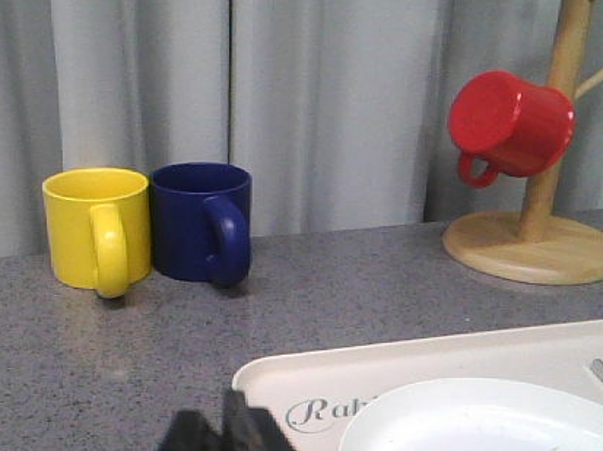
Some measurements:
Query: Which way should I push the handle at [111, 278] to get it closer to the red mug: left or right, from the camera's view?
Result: right
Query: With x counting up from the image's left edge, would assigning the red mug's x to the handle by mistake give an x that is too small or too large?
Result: too large
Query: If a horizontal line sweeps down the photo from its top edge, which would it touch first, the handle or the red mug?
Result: the red mug
